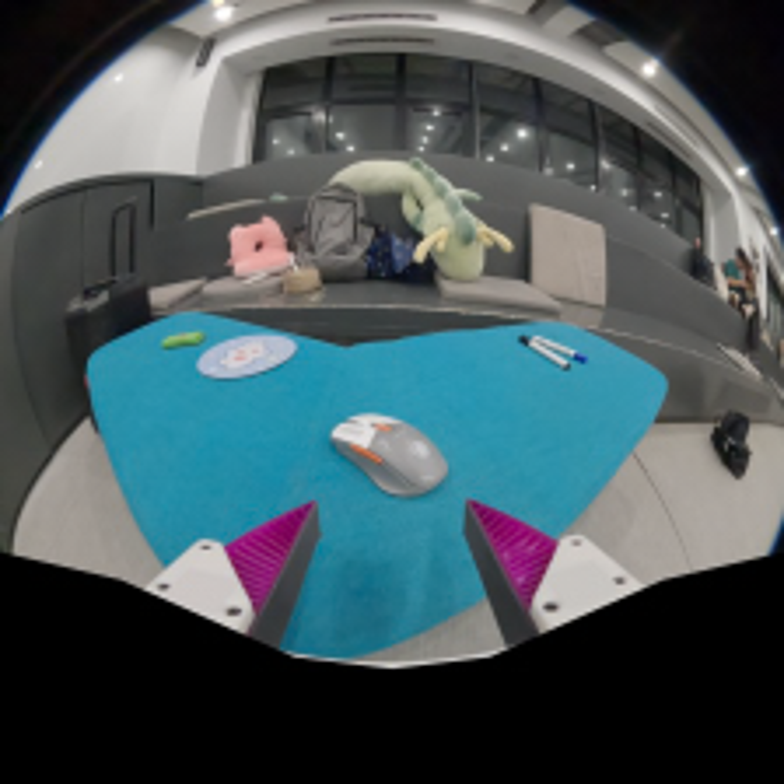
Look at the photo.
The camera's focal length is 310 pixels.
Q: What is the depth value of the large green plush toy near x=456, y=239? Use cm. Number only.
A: 100.9
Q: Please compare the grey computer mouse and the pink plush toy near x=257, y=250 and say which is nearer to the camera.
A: grey computer mouse
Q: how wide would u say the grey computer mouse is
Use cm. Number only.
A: 6.0
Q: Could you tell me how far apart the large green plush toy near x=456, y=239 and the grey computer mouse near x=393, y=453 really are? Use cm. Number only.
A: 98.5
